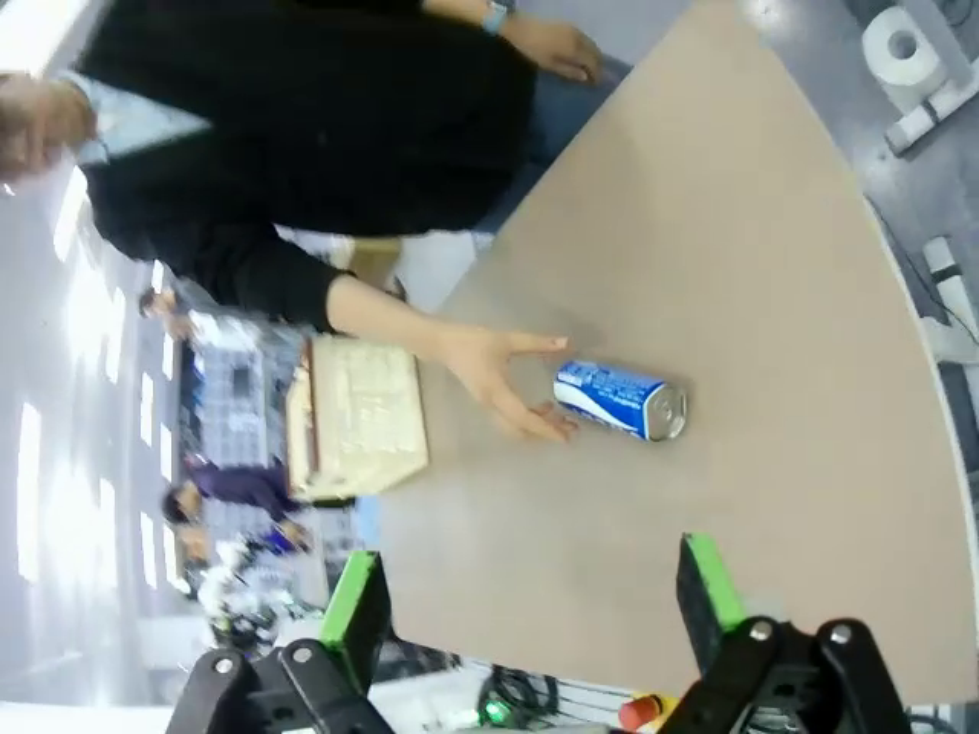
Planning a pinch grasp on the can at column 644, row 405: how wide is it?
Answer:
roughly 47mm
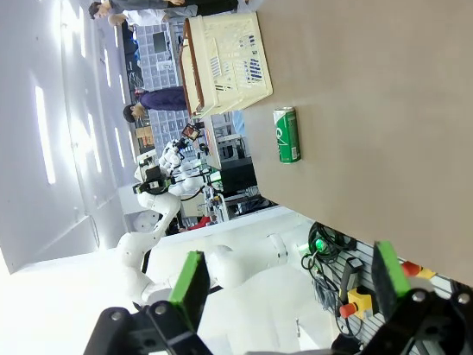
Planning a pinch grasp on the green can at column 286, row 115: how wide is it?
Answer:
roughly 51mm
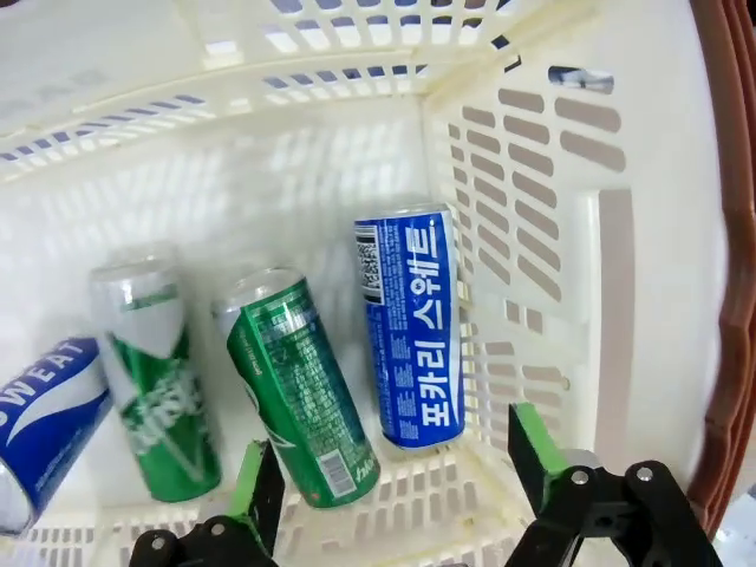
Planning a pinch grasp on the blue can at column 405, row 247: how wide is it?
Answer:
roughly 46mm
